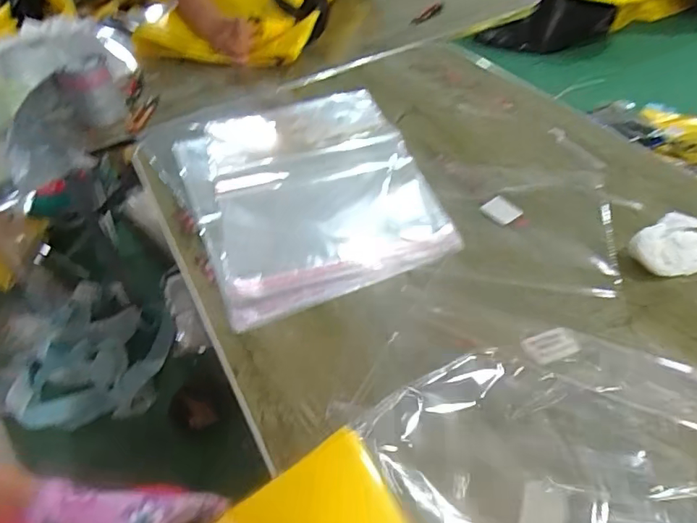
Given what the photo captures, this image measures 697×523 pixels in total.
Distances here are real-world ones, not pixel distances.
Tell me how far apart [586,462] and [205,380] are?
0.75 meters

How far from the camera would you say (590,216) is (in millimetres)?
592

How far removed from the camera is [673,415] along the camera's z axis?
43.0 centimetres

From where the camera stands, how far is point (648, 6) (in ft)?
6.45

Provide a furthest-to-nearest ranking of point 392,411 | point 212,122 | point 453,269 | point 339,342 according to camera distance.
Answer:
point 212,122 > point 453,269 > point 339,342 > point 392,411

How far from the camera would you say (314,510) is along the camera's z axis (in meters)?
0.35

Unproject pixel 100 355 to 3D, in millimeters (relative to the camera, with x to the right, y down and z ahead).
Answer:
(-516, 195, 1032)

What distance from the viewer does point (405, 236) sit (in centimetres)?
59.8

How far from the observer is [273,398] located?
467 millimetres

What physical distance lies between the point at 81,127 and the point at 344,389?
2.210 ft

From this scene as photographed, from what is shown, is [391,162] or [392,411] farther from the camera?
[391,162]

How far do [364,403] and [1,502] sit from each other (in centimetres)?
28.3

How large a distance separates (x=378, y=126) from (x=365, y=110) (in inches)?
2.95

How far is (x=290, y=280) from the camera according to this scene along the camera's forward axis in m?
0.57

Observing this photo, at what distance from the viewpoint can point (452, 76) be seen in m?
0.86

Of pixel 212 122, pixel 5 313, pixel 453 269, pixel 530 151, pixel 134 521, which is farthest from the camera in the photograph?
pixel 5 313

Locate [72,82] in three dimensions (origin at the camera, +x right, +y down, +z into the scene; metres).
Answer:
(-0.442, -0.286, 0.792)

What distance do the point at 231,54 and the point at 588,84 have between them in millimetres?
1350

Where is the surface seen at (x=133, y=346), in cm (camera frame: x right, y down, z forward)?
(-45.1, 17.8, 104.5)

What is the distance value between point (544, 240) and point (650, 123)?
114.6cm

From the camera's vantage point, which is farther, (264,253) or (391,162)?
(391,162)

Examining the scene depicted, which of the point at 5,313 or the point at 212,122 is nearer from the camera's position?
the point at 212,122

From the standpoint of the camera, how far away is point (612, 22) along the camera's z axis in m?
1.89
